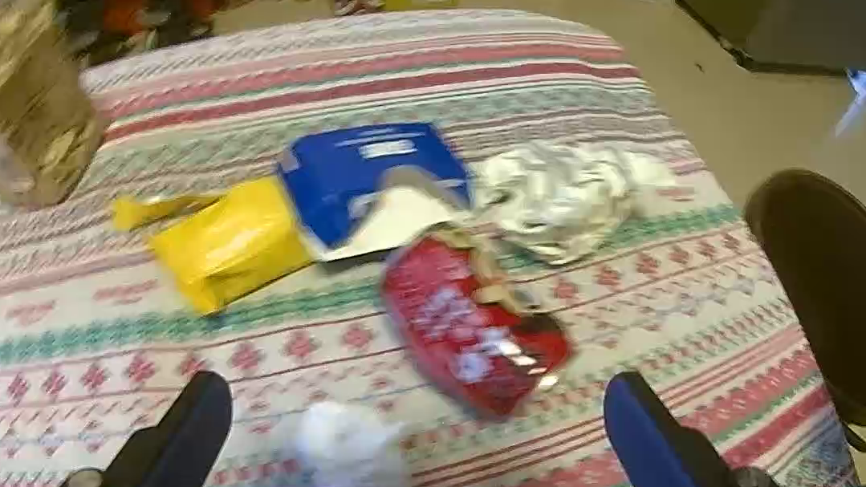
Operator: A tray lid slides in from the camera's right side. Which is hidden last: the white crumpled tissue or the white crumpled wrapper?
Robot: the white crumpled tissue
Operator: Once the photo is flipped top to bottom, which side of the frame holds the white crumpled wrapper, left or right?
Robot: right
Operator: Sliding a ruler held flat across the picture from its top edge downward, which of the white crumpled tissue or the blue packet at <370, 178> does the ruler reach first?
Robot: the blue packet
